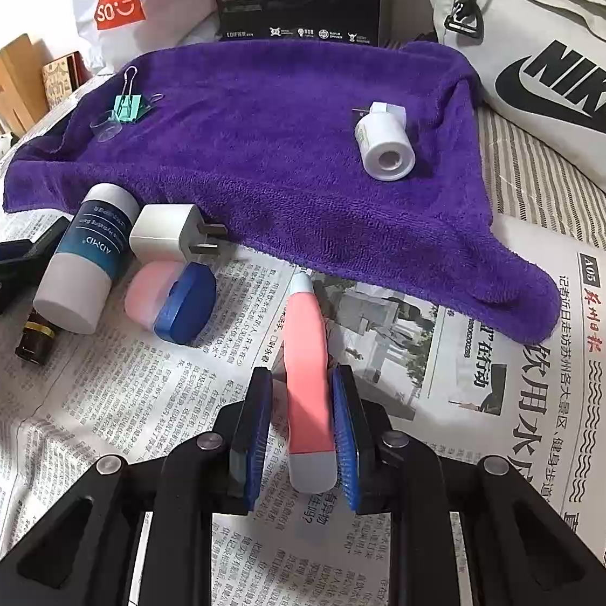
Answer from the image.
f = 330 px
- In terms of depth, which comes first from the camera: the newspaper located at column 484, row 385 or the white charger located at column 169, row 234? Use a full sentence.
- Comparing the newspaper located at column 484, row 385 with the white charger located at column 169, row 234, the nearer to the camera is the newspaper.
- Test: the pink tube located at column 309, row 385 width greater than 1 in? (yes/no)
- No.
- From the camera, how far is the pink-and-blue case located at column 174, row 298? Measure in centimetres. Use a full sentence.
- The pink-and-blue case located at column 174, row 298 sits 12.8 cm from the camera.
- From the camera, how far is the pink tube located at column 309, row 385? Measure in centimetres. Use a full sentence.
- The range from the camera to the pink tube located at column 309, row 385 is 11.1 cm.
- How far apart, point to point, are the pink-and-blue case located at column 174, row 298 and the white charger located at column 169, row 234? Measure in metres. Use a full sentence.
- Between the pink-and-blue case located at column 174, row 298 and the white charger located at column 169, row 234, the distance is 0.032 m.
